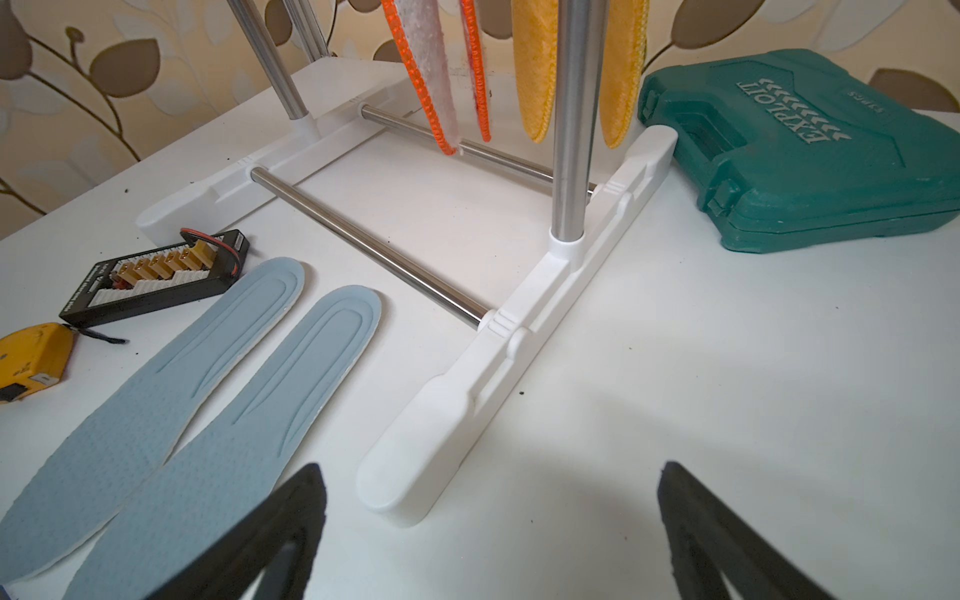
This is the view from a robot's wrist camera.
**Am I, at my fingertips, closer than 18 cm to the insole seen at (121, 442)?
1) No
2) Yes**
1)

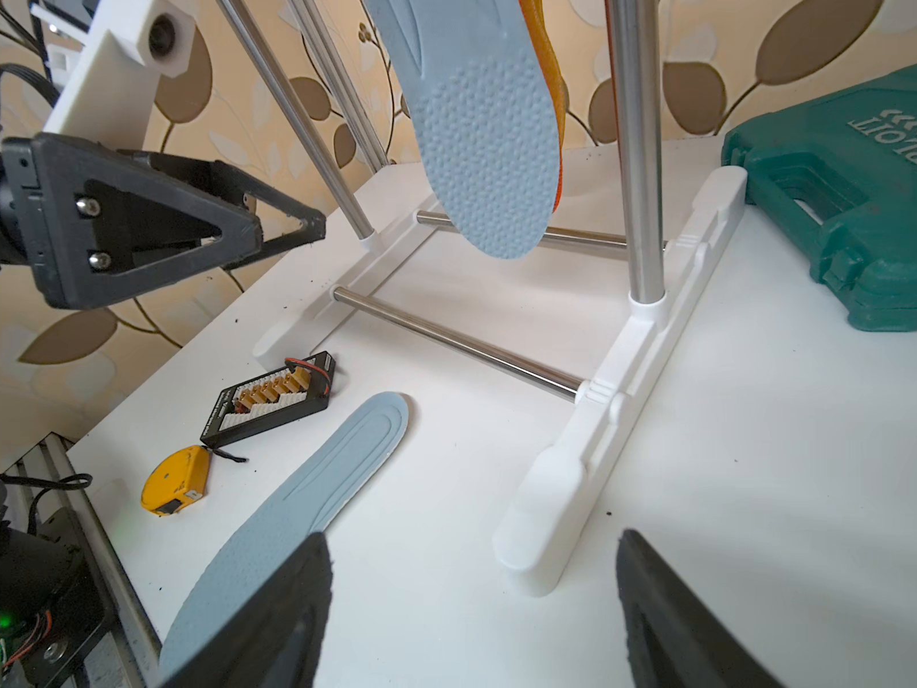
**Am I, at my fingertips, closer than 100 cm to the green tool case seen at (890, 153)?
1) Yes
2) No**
1)

